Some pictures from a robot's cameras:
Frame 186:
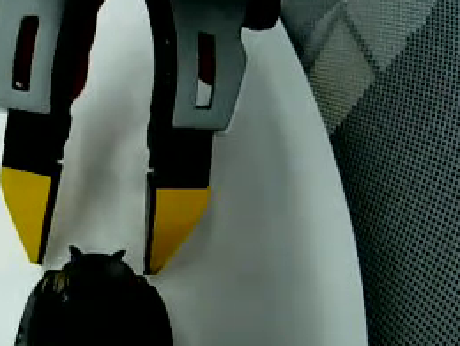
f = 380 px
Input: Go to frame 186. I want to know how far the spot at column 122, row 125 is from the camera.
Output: 20.9cm.
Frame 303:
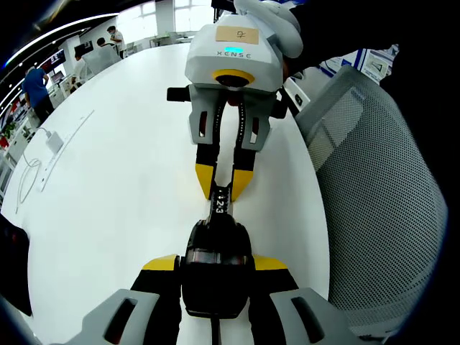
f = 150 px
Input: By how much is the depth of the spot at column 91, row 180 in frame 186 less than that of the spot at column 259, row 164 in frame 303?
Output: 3.8cm.
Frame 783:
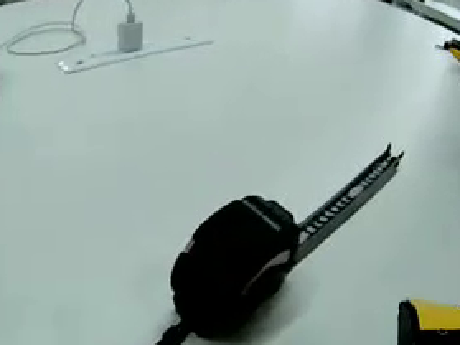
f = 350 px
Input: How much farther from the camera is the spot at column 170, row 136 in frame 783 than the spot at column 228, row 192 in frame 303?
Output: 20.8cm.
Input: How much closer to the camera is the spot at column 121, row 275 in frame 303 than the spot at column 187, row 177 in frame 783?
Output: 21.6cm.
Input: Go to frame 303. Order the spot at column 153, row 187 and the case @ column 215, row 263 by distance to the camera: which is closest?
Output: The case @ column 215, row 263.
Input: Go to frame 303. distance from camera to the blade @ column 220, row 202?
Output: 18.0cm.
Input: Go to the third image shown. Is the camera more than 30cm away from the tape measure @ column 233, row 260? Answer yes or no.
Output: No.
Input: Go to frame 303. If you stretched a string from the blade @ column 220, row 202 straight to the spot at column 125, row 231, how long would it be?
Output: 12.7cm.
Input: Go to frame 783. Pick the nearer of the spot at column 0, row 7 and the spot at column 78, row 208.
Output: The spot at column 78, row 208.
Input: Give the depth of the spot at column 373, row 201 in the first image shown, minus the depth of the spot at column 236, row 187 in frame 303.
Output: 8.9cm.
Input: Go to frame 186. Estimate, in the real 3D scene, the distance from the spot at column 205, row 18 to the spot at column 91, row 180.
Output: 10.7cm.
